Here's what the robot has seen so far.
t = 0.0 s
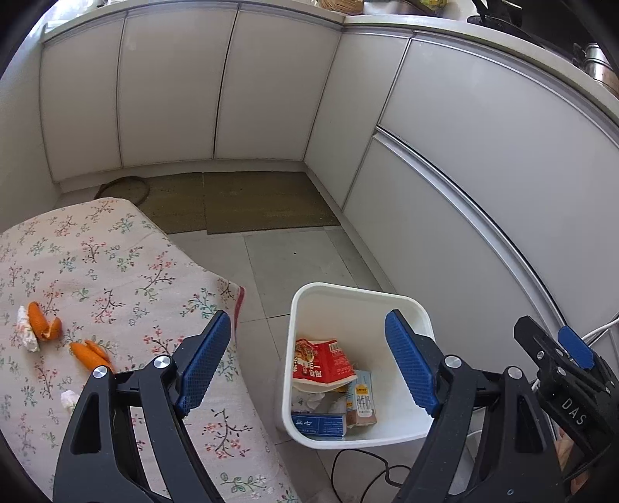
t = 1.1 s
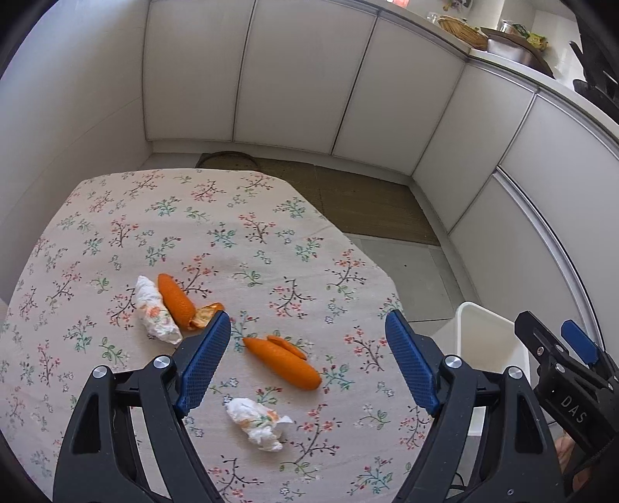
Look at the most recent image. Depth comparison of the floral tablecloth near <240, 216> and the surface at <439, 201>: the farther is the surface at <439, 201>.
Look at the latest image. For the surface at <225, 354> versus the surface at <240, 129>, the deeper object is the surface at <240, 129>.
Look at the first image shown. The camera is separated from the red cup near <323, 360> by 16in.
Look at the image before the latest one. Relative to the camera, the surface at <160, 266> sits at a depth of 11in.
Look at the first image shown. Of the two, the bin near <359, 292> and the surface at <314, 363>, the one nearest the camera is the bin near <359, 292>.
